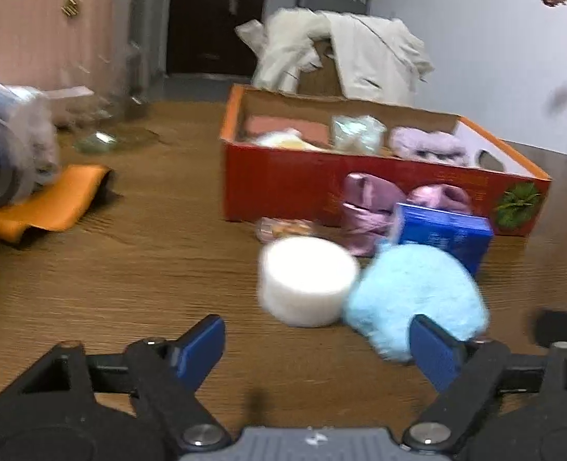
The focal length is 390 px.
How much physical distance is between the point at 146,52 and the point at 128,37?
0.78 m

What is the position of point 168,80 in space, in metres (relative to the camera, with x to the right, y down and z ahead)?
(-1.374, -1.743, 4.198)

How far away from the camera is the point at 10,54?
0.39m

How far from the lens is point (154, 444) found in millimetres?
58

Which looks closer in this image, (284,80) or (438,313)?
(438,313)

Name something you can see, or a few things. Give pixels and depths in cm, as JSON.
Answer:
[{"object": "white cylinder", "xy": [307, 288], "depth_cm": 22.6}, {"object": "pink pouches", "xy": [368, 212], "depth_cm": 28.7}]

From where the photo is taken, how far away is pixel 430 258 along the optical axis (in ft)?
0.79

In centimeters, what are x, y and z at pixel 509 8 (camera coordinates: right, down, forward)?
(82.1, -83.1, 108.8)

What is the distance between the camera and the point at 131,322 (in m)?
0.22

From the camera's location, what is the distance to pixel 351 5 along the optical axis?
2.69m

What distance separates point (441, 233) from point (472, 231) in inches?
0.97

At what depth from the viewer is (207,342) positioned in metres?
0.12

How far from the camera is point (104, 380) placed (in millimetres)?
86

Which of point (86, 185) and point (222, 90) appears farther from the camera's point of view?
point (222, 90)

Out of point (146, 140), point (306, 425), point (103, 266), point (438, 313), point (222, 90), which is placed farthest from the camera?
point (222, 90)

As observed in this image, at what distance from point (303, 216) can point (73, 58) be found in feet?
1.26

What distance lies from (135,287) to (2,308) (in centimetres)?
10.0

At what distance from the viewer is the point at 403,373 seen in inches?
8.28
